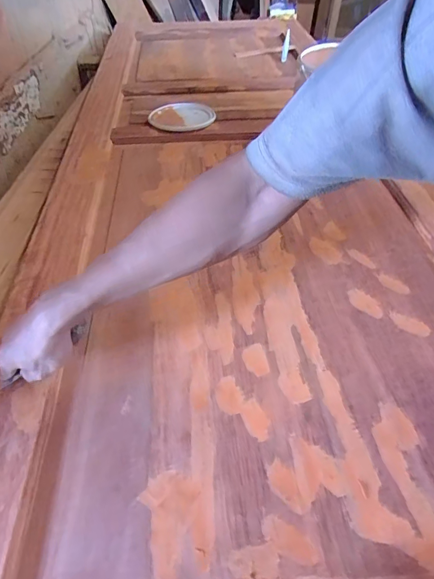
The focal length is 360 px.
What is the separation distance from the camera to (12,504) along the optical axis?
37.0 centimetres

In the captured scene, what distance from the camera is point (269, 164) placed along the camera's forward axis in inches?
11.38

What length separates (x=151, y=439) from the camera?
425 millimetres

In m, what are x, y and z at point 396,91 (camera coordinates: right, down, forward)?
(0.113, -0.126, 0.233)

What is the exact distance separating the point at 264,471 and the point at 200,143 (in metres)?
0.762

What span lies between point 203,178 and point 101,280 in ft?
0.435

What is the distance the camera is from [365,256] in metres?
0.637

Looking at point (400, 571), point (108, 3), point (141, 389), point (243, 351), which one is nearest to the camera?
point (400, 571)

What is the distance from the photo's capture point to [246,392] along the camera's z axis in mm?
465

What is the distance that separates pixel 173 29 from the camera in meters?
1.596

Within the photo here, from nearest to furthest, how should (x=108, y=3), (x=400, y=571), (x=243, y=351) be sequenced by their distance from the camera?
(x=400, y=571) < (x=243, y=351) < (x=108, y=3)

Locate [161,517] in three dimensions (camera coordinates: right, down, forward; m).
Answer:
(-0.058, 0.234, 0.373)

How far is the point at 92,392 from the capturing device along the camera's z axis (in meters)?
0.454

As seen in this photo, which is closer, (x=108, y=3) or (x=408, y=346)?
(x=408, y=346)

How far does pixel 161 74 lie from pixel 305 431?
48.59 inches

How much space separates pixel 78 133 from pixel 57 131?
97 mm

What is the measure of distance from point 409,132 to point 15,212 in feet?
2.506

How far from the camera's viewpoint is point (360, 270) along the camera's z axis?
2.009 feet

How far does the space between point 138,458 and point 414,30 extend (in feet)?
1.482

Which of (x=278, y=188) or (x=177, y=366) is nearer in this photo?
(x=278, y=188)

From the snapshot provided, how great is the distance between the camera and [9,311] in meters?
0.521

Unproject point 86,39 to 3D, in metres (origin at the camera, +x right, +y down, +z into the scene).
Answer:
(-0.626, -1.200, 1.643)
